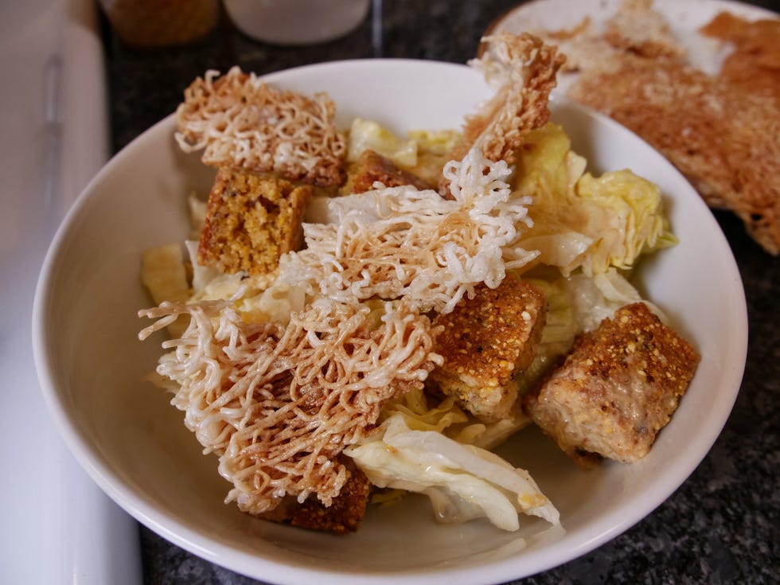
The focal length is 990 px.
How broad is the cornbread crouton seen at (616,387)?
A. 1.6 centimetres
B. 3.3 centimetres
B.
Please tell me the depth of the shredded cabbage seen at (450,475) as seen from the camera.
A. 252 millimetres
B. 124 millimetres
A.
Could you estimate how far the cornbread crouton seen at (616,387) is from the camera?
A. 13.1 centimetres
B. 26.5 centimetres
B.
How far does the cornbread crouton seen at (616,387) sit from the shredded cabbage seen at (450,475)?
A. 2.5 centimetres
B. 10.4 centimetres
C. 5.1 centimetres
C.
